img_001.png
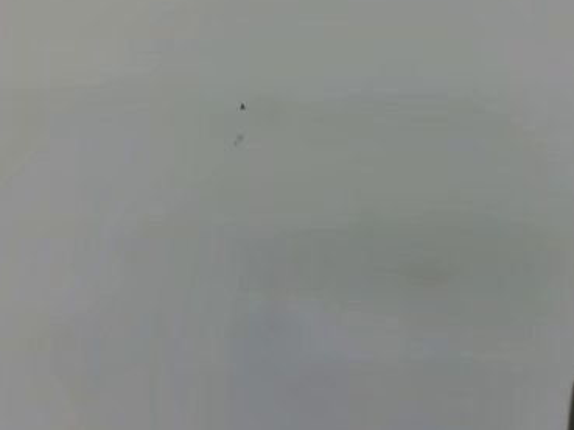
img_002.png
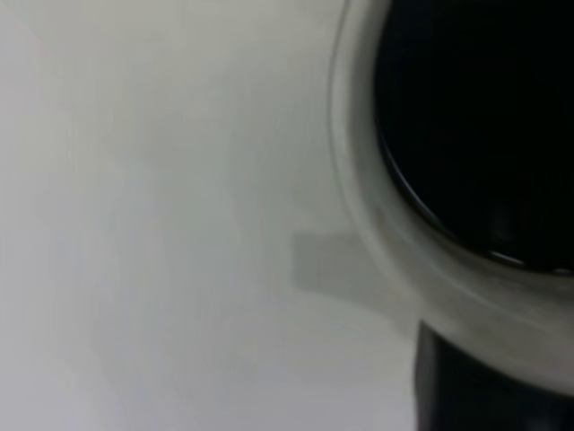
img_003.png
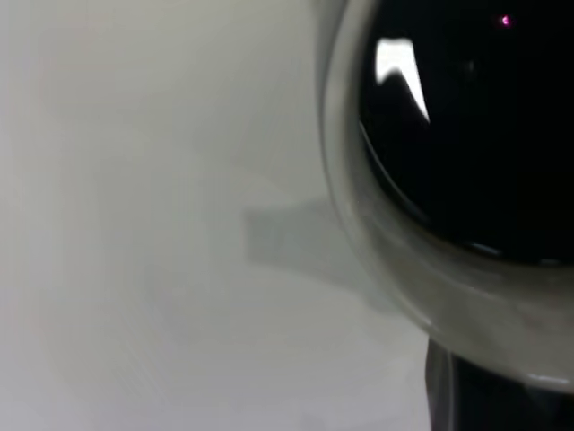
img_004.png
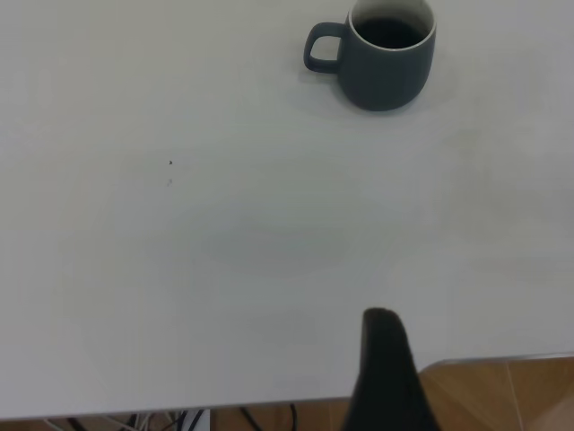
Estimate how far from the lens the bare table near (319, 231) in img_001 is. The camera is separated from the bare table near (319, 231) in img_001 by 53.3cm.
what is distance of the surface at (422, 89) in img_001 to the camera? The scene depth at the surface at (422, 89) in img_001 is 56.6cm.
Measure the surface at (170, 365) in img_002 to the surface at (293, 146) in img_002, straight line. Between the surface at (170, 365) in img_002 and the surface at (293, 146) in img_002, the distance is 12.0cm.
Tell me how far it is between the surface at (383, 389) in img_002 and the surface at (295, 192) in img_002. The real-world distance between the surface at (383, 389) in img_002 and the surface at (295, 192) in img_002 is approximately 8.9cm.
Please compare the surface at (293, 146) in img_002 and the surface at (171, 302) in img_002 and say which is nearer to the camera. Of the surface at (293, 146) in img_002 and the surface at (171, 302) in img_002, nearest the camera position is the surface at (293, 146) in img_002.
